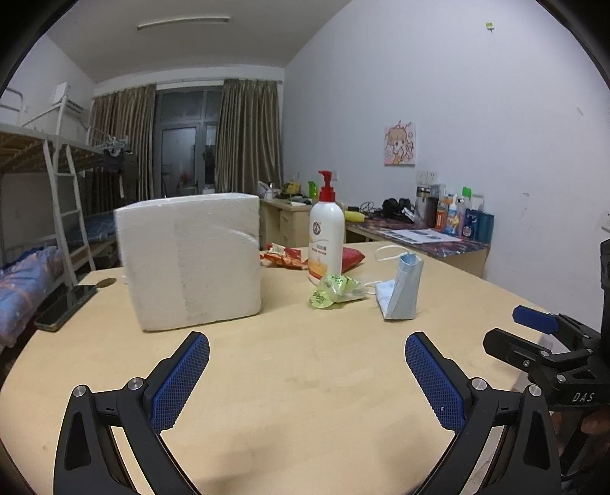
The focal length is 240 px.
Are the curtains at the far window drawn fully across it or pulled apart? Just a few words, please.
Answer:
Pulled apart
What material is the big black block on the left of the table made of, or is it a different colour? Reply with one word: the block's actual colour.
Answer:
White
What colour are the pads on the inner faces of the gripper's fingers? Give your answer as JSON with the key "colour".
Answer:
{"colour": "blue"}
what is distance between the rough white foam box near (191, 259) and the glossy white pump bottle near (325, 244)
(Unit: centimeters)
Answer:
Straight line: 20.7 cm.
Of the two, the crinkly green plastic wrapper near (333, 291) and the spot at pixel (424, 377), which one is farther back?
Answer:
The crinkly green plastic wrapper near (333, 291) sits farther back.
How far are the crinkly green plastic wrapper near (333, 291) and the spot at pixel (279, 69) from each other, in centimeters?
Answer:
About 429.5 cm.
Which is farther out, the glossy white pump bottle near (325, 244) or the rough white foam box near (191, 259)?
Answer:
It's the glossy white pump bottle.
